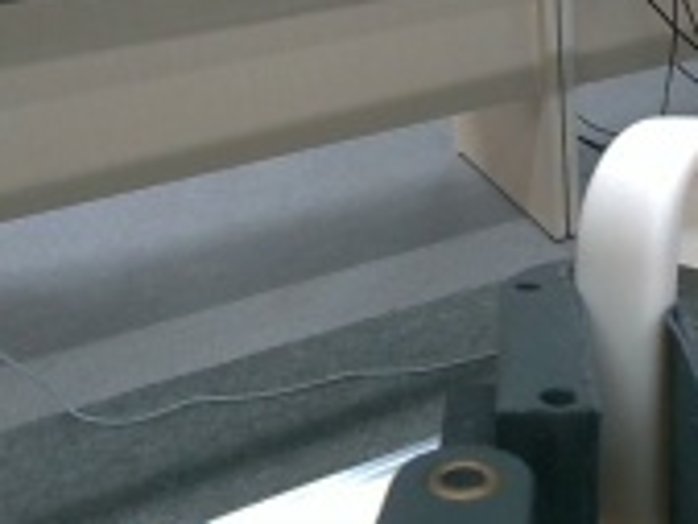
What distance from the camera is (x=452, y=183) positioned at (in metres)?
2.16

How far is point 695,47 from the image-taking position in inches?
65.66

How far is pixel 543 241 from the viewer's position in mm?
1849

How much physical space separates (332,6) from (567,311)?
147.6 cm

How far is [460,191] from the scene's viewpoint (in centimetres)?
211.0

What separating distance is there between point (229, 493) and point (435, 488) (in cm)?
136.2

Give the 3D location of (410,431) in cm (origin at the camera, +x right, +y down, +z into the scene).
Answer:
(10.2, 26.7, 142.0)

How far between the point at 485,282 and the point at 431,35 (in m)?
0.48

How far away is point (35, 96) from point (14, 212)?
7.54 inches

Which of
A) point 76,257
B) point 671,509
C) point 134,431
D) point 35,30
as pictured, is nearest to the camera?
point 671,509

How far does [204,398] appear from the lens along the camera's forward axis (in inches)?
62.53

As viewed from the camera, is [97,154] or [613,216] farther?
[97,154]

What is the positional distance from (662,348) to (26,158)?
58.93 inches

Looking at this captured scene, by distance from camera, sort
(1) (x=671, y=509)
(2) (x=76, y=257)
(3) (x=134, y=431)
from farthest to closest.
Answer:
(2) (x=76, y=257), (3) (x=134, y=431), (1) (x=671, y=509)

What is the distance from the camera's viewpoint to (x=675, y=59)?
168.2cm

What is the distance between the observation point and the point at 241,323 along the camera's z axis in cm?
177.5

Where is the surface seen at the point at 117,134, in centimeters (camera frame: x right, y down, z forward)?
(-34.9, -20.0, 151.9)

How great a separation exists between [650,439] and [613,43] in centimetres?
168.3

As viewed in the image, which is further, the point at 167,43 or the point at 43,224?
the point at 43,224

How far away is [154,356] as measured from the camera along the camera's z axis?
5.657 feet

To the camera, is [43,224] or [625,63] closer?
[625,63]

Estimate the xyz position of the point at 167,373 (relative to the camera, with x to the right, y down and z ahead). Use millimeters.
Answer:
(-305, 198, 1673)

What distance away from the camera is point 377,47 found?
1.56 metres
